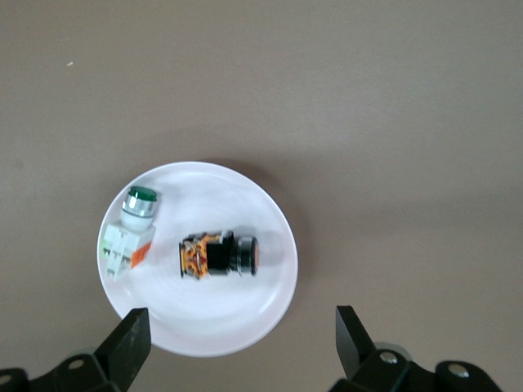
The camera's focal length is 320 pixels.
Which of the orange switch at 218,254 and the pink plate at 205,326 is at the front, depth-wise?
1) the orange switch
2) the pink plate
1
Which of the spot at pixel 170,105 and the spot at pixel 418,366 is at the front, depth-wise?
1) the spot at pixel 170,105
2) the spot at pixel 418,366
2
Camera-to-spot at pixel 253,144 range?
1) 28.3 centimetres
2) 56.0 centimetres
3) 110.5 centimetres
1
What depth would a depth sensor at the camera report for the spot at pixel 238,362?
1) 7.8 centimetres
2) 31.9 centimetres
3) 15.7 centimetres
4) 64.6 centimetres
2
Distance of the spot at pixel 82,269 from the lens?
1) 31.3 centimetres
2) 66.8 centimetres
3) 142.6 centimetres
1
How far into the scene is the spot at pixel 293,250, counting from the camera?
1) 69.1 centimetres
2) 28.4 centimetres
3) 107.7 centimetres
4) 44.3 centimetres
2
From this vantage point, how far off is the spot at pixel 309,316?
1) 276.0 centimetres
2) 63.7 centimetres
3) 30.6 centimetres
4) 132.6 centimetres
3
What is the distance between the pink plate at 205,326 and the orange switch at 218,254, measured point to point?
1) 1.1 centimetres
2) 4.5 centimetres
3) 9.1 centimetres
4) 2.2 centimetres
3
